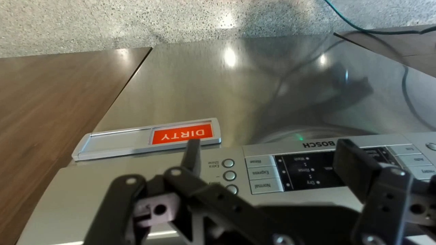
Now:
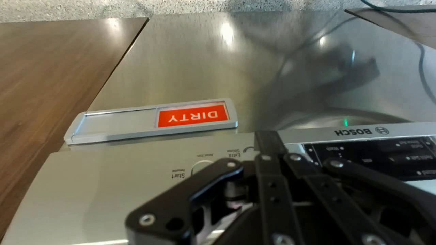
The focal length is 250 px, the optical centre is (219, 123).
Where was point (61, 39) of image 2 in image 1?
[72, 70]
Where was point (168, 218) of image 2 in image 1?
on the gripper
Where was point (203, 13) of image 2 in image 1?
[202, 41]
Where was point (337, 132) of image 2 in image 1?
[304, 145]
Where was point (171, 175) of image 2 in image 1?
hidden
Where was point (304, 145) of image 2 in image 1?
[275, 156]
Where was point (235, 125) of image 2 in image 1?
[219, 141]
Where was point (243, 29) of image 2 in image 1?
[240, 54]
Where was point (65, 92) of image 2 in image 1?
[75, 117]
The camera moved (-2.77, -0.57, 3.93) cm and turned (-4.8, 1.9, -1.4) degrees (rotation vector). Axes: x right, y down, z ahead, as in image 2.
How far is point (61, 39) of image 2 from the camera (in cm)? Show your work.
In image 1: (72, 70)
Lens distortion: small
With the camera's turn undone = (72, 70) rotated by (4.8, -1.9, 1.4) degrees = (59, 42)
Shift in y = 42 - 39 = 3 px, too small to triangulate
Depth ≈ 59.4 cm
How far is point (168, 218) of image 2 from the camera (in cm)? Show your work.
In image 1: it moves with the camera, so can't triangulate
Depth ≈ 8.6 cm
